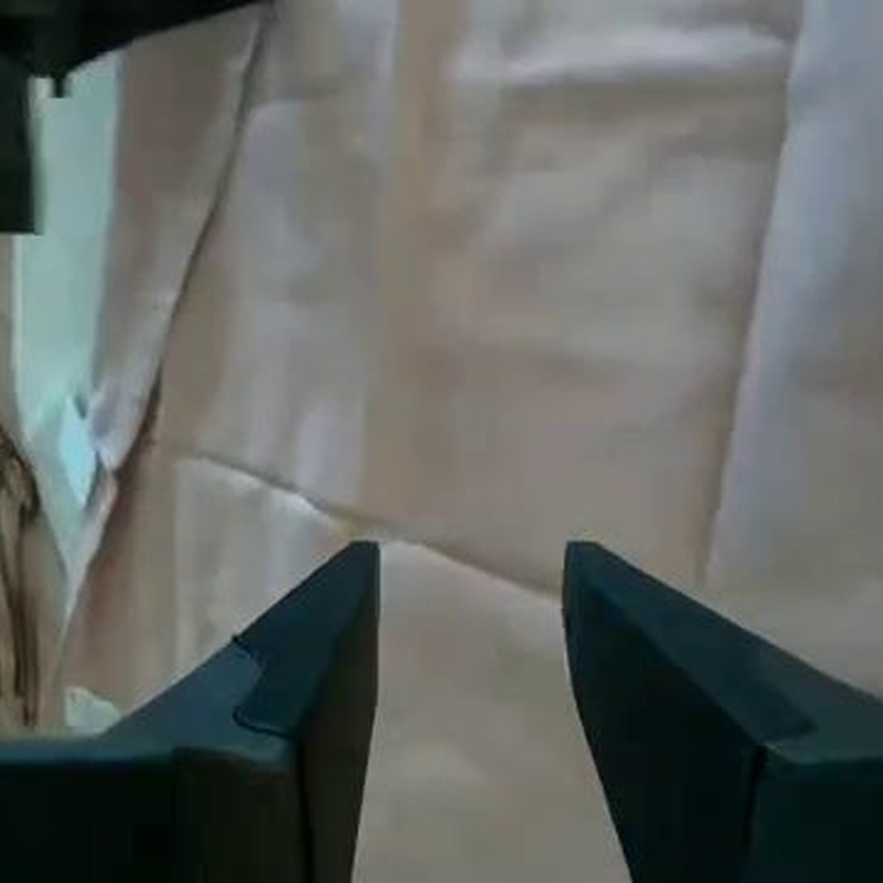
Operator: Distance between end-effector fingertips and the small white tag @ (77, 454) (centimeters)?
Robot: The gap is 34.7cm.
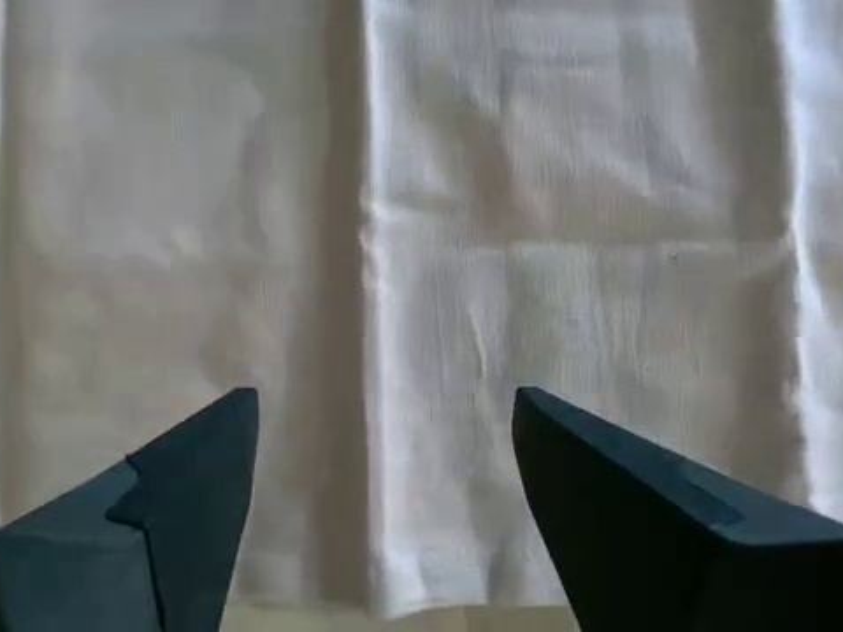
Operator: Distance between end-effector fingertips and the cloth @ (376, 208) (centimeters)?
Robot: The gap is 7.3cm.
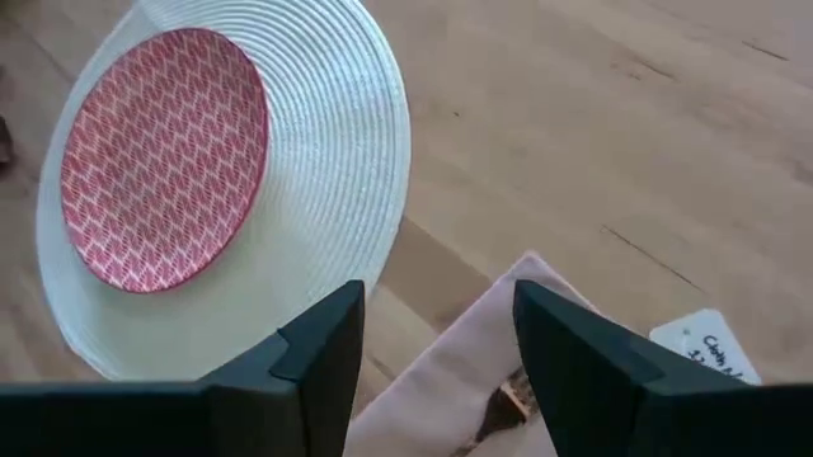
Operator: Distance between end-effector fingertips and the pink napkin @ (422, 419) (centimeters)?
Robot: The gap is 16.5cm.
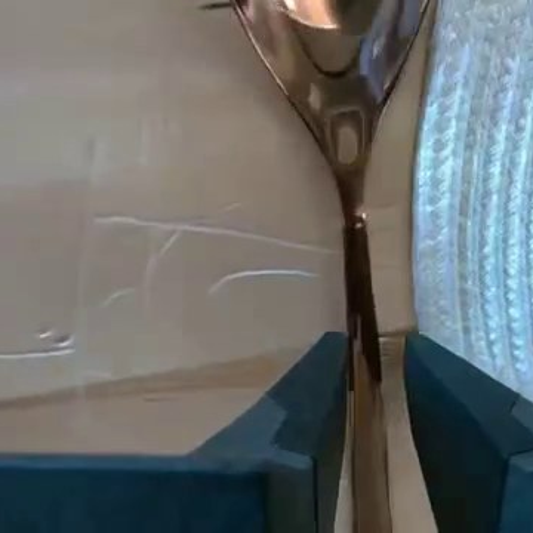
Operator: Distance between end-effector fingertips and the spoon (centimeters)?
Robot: The gap is 6.5cm.
